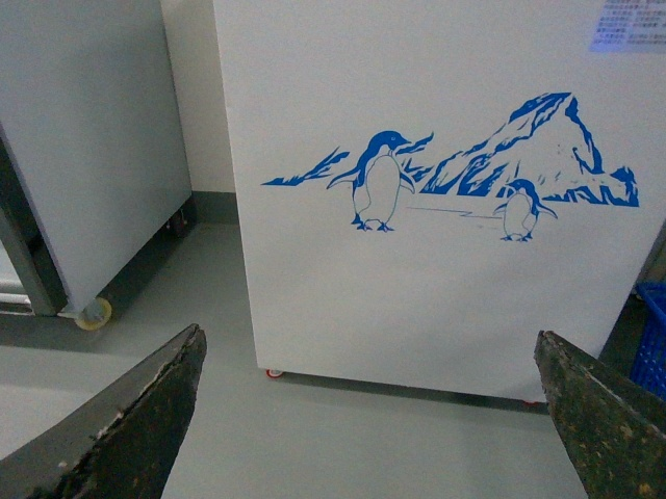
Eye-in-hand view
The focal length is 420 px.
* **camera-to-point at (x=614, y=173) distance:** 43.9 centimeters.
* **the point at (x=304, y=199) camera depth:** 51.3 centimeters.
* **camera-to-point at (x=567, y=344) distance:** 9.1 centimeters.
* **nearer of the point at (x=271, y=199) and the point at (x=79, y=410):** The point at (x=79, y=410).
* **the point at (x=632, y=237) observed depth:** 47.2 centimeters.
* **viewer distance to the point at (x=95, y=443):** 6.2 centimeters.
* **3D distance between the point at (x=271, y=199) and the point at (x=79, y=410):** 46.3 centimeters.
